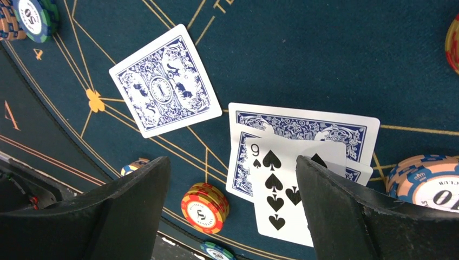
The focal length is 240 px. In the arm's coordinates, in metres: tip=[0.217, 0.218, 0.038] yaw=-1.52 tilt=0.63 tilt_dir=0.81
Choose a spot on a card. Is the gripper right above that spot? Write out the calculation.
Card: at (159, 78)
Going straight down, the gripper lands at: (246, 158)
Offset right in the picture ~ -0.068 m
Offset up in the picture ~ 0.053 m
Picture right, in the arm's axes = (cos(yaw), sin(yaw)) = (cos(-1.52), sin(-1.52)) = (0.051, -0.999)
Picture up, in the arm's axes = (-sin(yaw), cos(yaw)) = (0.999, 0.051)
Move = offset right * picture right + offset up * picture up = -0.068 * (0.051, -0.999) + 0.053 * (0.999, 0.051) = (0.049, 0.071) m
Target = tip + move = (0.217, 0.218) + (0.049, 0.071) = (0.266, 0.289) m
Length of the move = sqrt(0.049**2 + 0.071**2) = 0.086 m
Lined up (within 0.02 m)? 0.086 >= 0.02, so no
